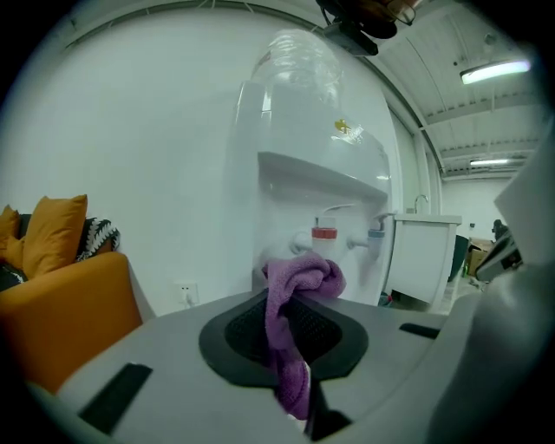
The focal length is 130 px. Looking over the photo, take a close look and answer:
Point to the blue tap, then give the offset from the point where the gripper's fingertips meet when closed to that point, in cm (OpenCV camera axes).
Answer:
(376, 233), offset (14.2, -3.7, 5.8)

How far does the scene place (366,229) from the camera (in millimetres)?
221

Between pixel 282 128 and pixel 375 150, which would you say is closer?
pixel 282 128

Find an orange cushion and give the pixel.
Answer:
[53, 233]

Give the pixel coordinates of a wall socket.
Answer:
(187, 294)

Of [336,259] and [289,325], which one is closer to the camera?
[289,325]

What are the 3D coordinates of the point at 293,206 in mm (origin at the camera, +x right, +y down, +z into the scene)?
(20, -19, 151)

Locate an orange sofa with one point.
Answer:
(69, 316)

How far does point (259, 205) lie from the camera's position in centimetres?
13.7

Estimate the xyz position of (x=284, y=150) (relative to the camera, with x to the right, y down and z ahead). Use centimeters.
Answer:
(0.8, -7.2, 12.0)

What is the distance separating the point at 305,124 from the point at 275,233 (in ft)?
0.43

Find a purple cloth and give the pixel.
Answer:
(299, 280)

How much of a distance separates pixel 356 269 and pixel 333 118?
255 mm

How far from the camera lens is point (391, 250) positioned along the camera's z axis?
0.88 metres

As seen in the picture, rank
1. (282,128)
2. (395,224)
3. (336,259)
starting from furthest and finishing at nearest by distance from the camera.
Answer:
(395,224) → (336,259) → (282,128)

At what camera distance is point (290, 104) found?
0.12 metres

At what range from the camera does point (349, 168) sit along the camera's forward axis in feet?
0.47

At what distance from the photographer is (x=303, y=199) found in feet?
0.51

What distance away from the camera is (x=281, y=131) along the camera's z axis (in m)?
0.12

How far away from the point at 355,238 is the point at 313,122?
0.18m

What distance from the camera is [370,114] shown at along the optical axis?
80.4 centimetres

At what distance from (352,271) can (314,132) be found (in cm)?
23.3

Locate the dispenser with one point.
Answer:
(312,174)
